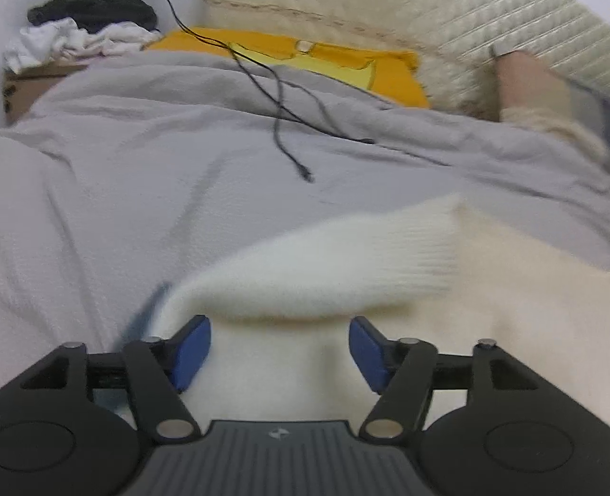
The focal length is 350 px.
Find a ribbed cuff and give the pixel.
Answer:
[419, 247]

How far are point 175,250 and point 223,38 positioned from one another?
0.703 meters

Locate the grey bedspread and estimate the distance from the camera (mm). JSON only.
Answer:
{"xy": [139, 171], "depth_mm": 343}

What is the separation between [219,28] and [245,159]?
702mm

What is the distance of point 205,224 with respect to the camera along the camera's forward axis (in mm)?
315

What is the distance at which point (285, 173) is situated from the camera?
1.405 feet

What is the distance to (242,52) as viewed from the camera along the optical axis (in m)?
0.658

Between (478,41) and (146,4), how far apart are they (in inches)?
41.56

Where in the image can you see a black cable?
(277,98)

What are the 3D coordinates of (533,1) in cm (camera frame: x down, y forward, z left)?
(-72.7, 70.4, -70.1)

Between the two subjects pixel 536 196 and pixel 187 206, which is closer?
pixel 187 206

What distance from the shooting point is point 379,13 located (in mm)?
816

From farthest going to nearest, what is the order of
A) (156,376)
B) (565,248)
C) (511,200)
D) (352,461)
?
1. (511,200)
2. (565,248)
3. (156,376)
4. (352,461)

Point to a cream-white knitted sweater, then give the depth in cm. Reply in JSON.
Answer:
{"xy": [447, 323], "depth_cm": 22.3}

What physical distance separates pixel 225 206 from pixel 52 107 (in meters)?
0.382

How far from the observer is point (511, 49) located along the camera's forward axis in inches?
31.32

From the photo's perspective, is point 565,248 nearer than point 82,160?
No

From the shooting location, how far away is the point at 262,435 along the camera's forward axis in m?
0.060

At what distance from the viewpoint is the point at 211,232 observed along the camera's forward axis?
309 millimetres

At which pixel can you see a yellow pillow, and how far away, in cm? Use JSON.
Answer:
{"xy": [319, 62], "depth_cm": 68.3}

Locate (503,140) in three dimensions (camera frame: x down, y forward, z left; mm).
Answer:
(-204, 590, -386)

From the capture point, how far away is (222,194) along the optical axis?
0.359 m
